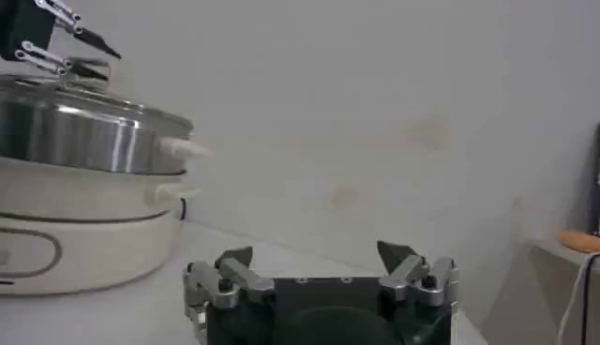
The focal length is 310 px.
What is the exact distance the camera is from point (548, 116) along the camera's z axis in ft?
2.005

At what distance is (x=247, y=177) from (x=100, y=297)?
399 millimetres

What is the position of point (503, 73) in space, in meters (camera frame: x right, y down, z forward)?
(0.413, -0.212, 0.618)

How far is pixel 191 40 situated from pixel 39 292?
588 millimetres

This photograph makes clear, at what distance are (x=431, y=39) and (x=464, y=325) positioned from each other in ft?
1.793

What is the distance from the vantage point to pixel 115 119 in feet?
1.107

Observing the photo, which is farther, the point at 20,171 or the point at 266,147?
the point at 266,147

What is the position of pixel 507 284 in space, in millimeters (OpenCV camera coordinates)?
(436, 227, 641)

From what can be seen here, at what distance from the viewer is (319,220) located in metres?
0.696

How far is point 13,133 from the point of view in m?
0.294

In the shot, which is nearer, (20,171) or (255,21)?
(20,171)

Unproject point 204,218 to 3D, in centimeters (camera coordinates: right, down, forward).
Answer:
(-23.5, 10.0, 73.8)

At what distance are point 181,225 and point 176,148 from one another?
0.351 metres

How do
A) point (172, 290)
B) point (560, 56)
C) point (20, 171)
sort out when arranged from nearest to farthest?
1. point (20, 171)
2. point (172, 290)
3. point (560, 56)

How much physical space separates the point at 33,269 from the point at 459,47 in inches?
30.51

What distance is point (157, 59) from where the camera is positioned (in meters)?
0.727

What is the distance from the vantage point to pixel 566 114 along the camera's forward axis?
0.607 meters

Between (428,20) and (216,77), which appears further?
(216,77)

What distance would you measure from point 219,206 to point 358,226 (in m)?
0.328

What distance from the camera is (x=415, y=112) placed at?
0.649 m

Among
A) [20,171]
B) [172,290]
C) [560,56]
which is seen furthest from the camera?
[560,56]

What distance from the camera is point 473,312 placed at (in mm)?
654

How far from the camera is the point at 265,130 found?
2.297 feet
